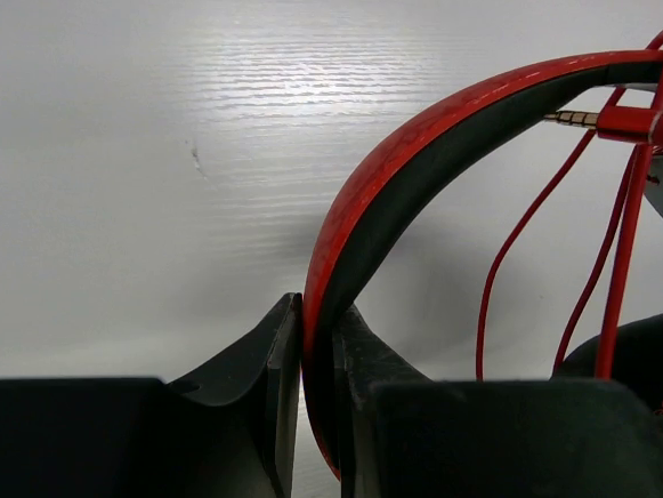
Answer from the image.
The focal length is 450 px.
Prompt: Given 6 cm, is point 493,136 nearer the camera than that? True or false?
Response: false

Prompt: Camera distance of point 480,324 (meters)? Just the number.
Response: 0.256

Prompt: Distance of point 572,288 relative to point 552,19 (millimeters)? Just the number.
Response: 163

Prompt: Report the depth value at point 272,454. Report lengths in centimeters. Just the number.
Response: 8.2

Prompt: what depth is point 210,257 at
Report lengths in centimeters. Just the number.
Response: 21.1

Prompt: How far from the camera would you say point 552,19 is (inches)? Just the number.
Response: 10.4

